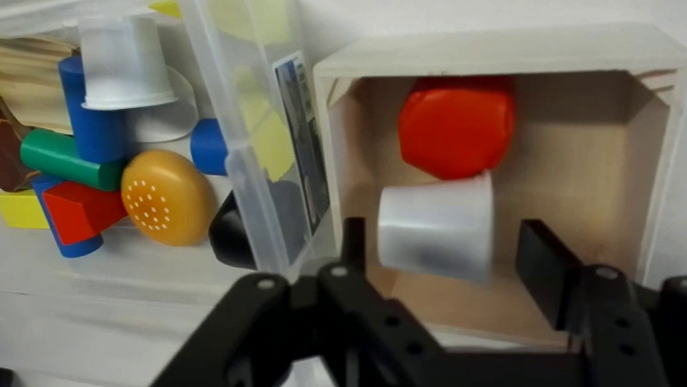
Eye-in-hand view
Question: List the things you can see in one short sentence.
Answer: There are a wooden box, white cups, a red rounded object, a clear plastic container, a toy bun, coloured blocks and a black gripper.

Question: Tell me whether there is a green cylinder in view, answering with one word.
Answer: Yes

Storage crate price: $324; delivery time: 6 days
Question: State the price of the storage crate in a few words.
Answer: It costs $324.

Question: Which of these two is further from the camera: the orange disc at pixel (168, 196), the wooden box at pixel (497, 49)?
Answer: the orange disc

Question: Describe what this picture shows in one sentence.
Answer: A black gripper is over an open wooden box holding a white cup and a red object, beside a clear plastic container of colourful blocks and toys.

